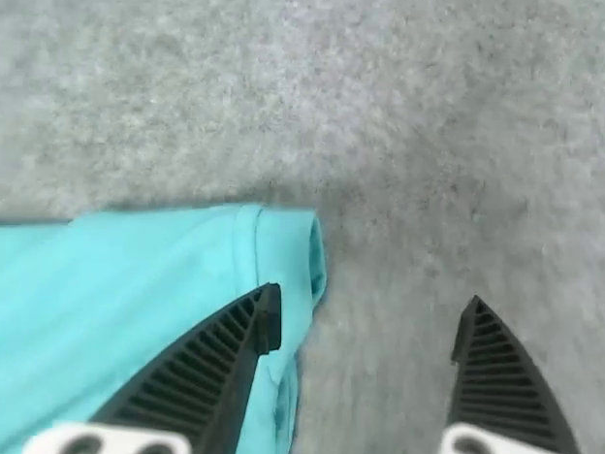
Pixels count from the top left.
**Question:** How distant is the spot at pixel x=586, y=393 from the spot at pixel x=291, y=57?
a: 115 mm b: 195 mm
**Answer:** b

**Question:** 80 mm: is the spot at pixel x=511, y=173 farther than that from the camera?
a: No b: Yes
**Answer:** b

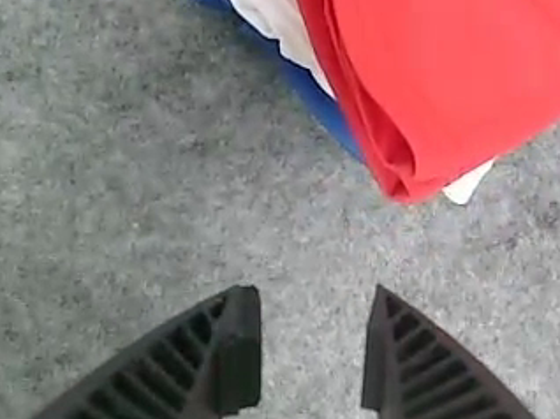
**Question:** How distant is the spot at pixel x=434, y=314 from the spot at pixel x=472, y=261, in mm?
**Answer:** 25 mm.

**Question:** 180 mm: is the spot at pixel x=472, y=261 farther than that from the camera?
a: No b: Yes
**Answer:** b

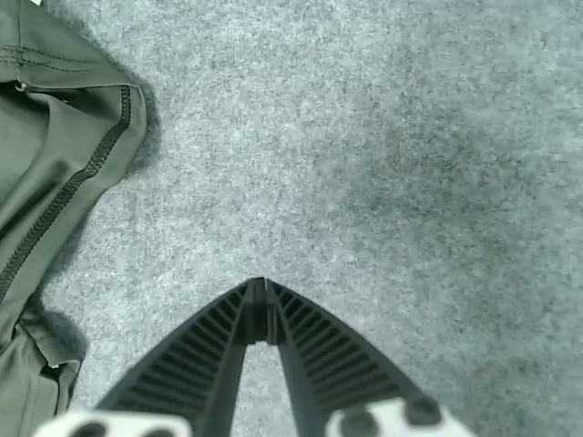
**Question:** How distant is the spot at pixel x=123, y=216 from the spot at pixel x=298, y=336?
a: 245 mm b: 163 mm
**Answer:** b

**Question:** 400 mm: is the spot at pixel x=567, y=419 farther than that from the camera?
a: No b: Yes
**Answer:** a

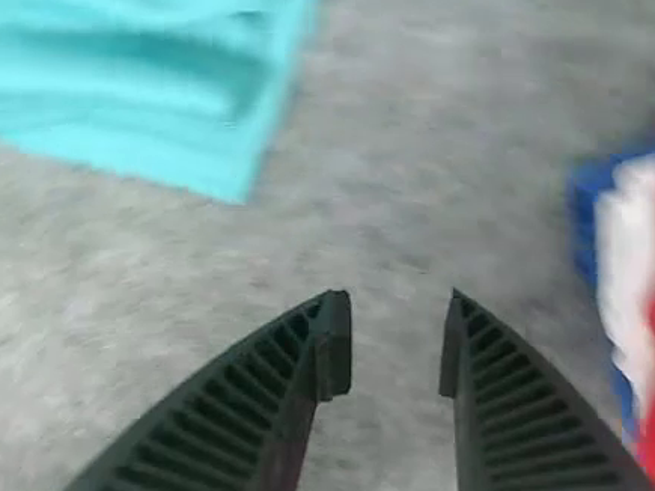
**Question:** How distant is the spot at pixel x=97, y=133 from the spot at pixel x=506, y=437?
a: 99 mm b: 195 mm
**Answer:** b

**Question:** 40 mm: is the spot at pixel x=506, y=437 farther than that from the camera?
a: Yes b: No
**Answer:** a

